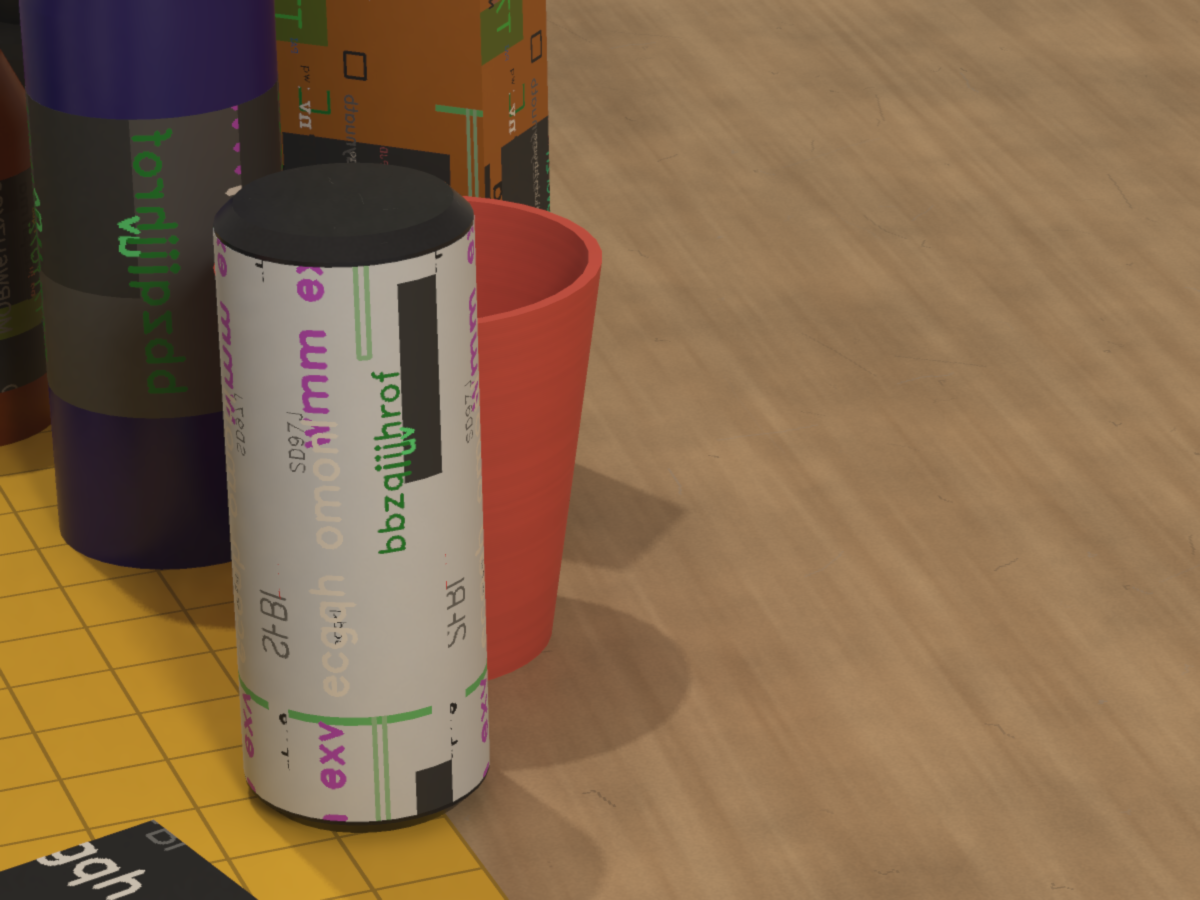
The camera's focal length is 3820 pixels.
Identify the one closer to the camera: the point at [124, 287] or the can seen at [355, 492].
The can seen at [355, 492]
Find how much deeper the point at [1144, 79] is than the point at [208, 203] in this image. Use centimeters. A rough figure will do.
38 cm
Tell me which of the point at [116, 841] and the point at [909, 39] is more distant from the lens.
The point at [909, 39]
distance camera the point at [339, 661]
Use centimeters. A rough figure will do.
79 cm
Please give distance of the point at [208, 203] from the can seen at [355, 492]. Use centimeters. A rough figure will do.
15 cm
